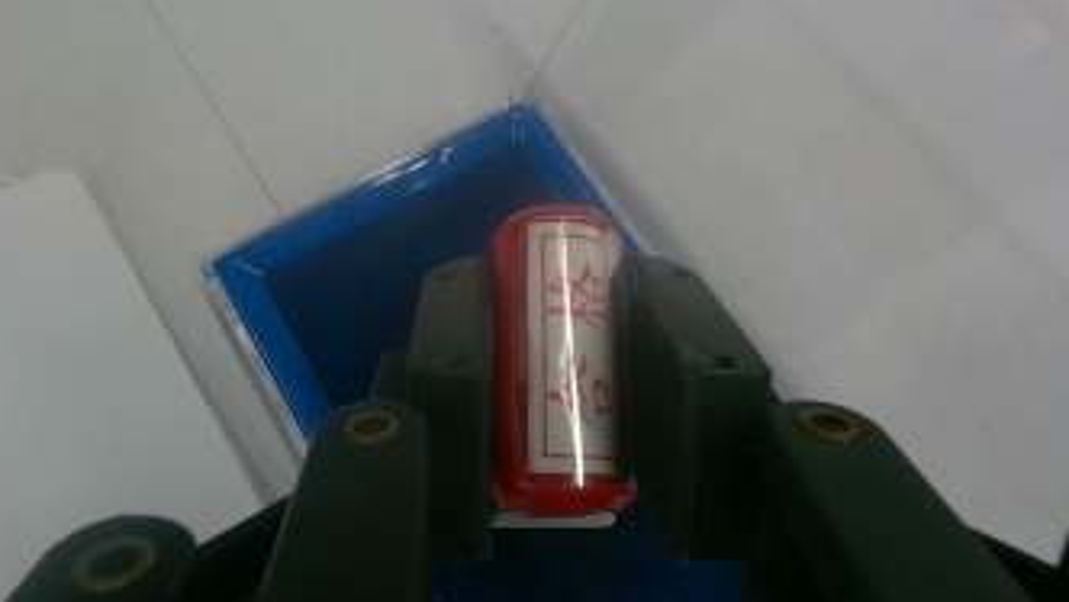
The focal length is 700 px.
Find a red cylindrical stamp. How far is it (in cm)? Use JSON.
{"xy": [558, 478], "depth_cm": 8.4}
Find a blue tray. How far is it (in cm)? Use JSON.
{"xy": [584, 593], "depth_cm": 13.3}
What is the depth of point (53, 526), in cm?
14.2
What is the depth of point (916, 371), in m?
0.169
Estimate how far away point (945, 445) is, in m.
0.163
